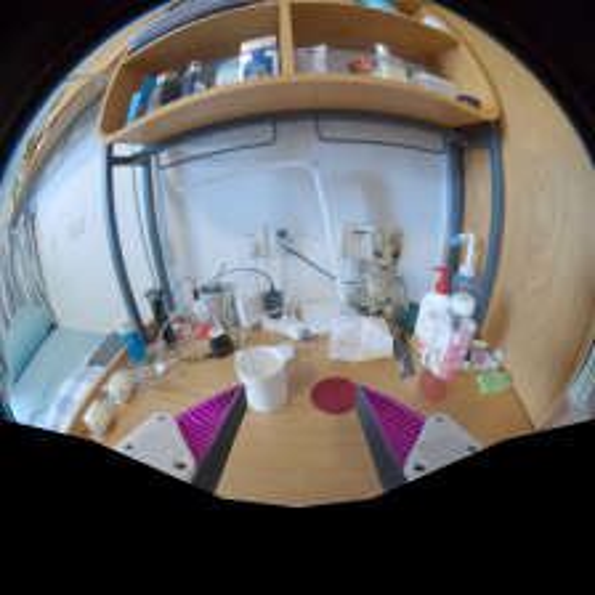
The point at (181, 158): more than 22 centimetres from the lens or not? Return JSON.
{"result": true}

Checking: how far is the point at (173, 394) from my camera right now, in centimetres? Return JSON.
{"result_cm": 38.0}

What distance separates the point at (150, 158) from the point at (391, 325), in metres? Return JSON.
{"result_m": 0.774}

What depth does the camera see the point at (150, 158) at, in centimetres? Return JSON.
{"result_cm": 44.4}

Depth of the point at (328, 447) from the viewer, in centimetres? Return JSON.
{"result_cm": 28.3}

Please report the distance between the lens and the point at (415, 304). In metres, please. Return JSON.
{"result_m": 0.572}

